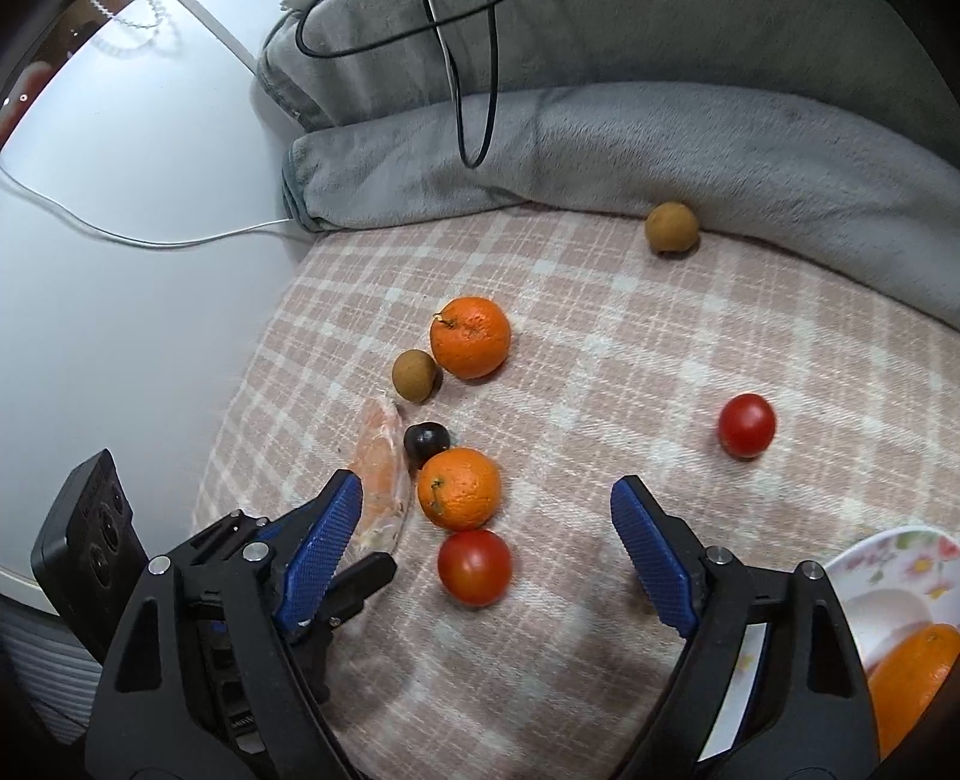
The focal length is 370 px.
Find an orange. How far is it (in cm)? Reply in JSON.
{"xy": [471, 329], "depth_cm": 17.2}
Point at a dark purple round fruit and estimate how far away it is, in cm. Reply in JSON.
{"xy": [425, 440], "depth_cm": 17.2}
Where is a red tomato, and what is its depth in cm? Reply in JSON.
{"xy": [474, 570], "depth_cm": 12.8}
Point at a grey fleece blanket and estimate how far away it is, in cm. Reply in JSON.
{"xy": [671, 131], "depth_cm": 13.3}
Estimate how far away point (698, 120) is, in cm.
12.4
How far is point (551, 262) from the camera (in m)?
0.202
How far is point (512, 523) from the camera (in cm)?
15.6
